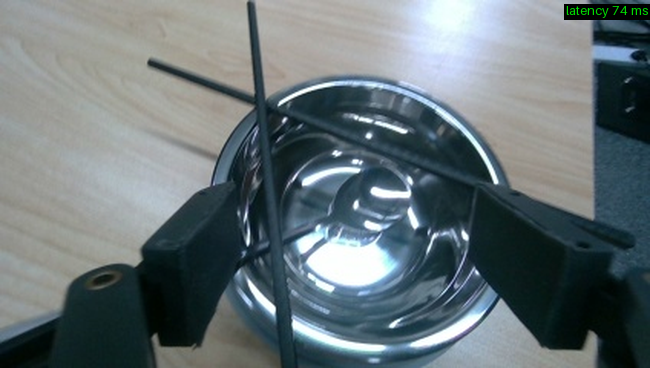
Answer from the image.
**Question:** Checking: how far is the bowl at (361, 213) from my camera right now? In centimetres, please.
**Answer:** About 17.8 cm

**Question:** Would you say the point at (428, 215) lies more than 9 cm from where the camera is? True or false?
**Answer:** True

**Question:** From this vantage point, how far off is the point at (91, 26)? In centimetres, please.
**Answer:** About 25.0 cm

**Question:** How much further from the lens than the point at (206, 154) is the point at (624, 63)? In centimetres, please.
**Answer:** About 96.6 cm

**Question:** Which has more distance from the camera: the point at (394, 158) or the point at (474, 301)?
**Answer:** The point at (394, 158)

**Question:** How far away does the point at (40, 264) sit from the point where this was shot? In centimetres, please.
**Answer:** About 17.1 cm

